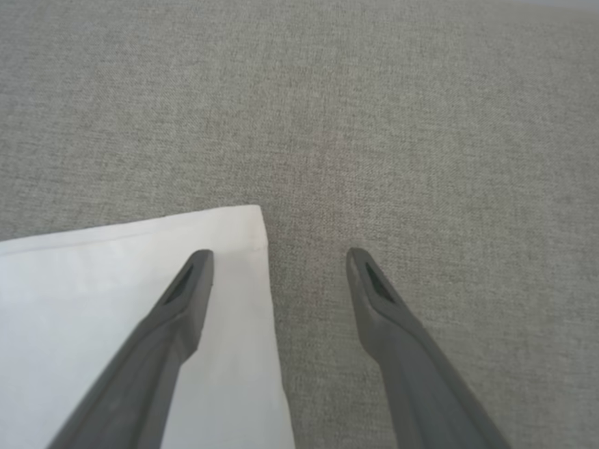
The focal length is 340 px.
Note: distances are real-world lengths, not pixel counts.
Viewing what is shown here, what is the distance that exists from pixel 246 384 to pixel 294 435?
21mm

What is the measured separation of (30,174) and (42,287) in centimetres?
4.6

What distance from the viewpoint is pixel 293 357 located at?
10.8 centimetres

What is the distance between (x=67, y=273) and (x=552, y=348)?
0.545 feet

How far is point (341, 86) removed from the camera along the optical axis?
0.145m

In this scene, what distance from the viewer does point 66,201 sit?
119 mm

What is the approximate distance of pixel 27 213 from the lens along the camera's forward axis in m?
0.116

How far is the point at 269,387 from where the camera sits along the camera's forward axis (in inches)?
4.14

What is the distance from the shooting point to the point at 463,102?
0.485 feet

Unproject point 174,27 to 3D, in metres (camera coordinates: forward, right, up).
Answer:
(0.153, -0.058, 0.092)

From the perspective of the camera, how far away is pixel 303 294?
11.4cm

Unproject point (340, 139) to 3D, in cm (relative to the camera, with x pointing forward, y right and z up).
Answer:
(13.5, 1.6, 3.4)

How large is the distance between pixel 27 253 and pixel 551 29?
259mm

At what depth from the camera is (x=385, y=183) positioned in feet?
0.426

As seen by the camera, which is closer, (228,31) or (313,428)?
(313,428)

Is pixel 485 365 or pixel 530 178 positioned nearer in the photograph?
pixel 485 365

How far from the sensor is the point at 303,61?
0.149 meters

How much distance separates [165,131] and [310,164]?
2.33 inches

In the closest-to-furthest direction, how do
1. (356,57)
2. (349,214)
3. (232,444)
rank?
(232,444) < (349,214) < (356,57)

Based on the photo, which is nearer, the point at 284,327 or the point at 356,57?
the point at 284,327

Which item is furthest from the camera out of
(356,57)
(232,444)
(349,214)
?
(356,57)

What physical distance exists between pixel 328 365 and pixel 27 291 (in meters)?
0.100

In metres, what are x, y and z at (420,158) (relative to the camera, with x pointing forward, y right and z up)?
(0.135, 0.048, 0.026)
